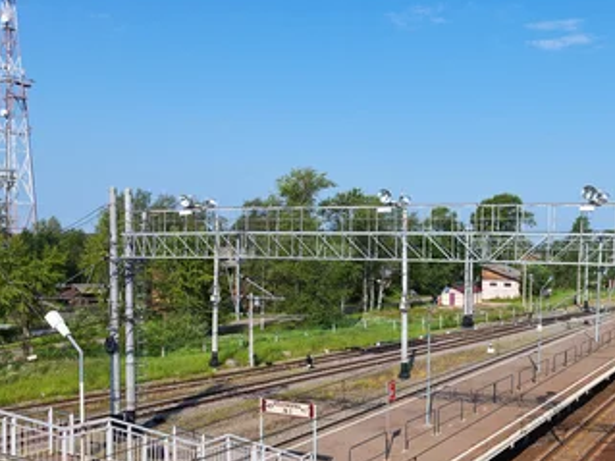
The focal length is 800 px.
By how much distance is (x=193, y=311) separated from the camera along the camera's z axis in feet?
185

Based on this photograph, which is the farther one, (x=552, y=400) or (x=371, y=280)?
(x=371, y=280)

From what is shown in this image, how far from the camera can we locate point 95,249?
64.4 m

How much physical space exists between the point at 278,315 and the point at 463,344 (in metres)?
21.2

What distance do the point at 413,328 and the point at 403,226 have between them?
1051 inches

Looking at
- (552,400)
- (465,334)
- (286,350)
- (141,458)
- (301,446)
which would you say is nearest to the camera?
(141,458)

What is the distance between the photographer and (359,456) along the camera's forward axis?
20968mm

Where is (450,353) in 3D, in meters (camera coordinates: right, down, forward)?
(7.95, 6.89, 43.62)

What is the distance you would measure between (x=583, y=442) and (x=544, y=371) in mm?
11194

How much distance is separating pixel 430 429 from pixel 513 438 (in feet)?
8.74

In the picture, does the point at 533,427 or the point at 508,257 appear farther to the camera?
the point at 508,257

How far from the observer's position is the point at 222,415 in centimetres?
2737

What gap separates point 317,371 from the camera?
37351 millimetres

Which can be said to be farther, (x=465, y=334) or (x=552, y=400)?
(x=465, y=334)

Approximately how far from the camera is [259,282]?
63857 mm

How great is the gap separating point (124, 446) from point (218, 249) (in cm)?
2169

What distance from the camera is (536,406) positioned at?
27.5 meters

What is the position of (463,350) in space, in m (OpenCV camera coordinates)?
(9.04, 6.94, 45.25)

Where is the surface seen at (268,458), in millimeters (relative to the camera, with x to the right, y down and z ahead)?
(-989, 5859, 20426)

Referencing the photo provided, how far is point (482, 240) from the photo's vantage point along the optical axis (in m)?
33.7

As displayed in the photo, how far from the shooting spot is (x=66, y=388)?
108 ft

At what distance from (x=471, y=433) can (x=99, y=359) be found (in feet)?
75.4

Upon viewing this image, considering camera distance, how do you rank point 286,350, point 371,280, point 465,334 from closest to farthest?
1. point 286,350
2. point 465,334
3. point 371,280
